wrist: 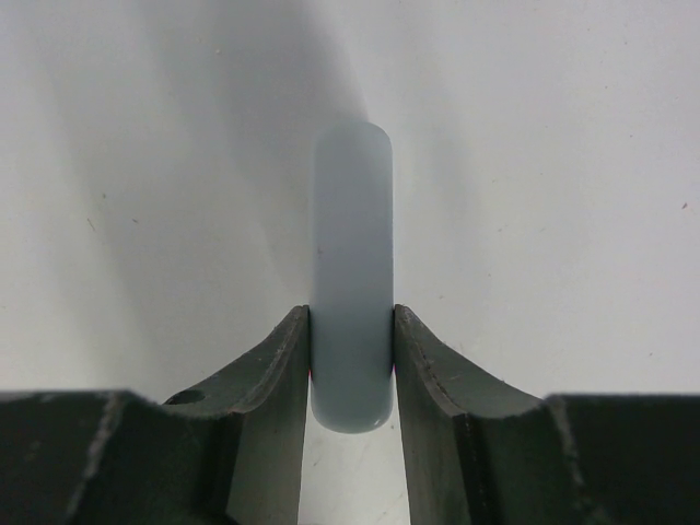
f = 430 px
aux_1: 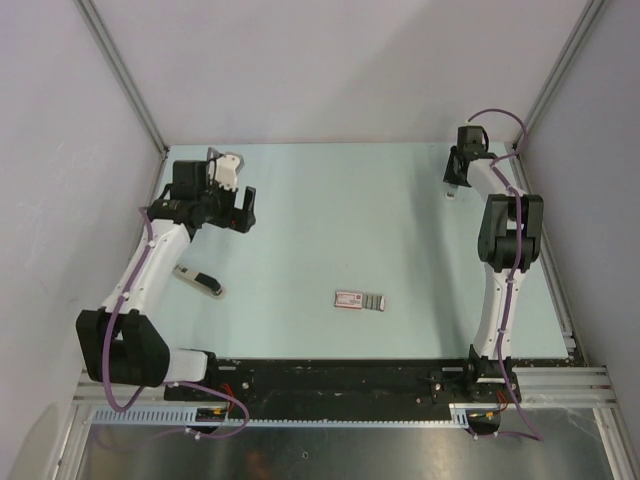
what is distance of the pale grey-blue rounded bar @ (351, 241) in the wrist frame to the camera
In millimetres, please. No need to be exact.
137

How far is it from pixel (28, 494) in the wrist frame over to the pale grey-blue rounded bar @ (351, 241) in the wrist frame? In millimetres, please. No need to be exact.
112

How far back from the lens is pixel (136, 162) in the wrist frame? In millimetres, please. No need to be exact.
166

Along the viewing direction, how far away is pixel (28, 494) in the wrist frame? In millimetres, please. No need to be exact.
29

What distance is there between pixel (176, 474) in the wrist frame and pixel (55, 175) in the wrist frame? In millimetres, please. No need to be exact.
168

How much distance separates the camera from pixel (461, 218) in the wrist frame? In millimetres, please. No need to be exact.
165

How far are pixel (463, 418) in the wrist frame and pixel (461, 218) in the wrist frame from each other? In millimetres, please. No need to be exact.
119

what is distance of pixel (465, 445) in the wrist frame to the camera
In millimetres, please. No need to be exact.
54

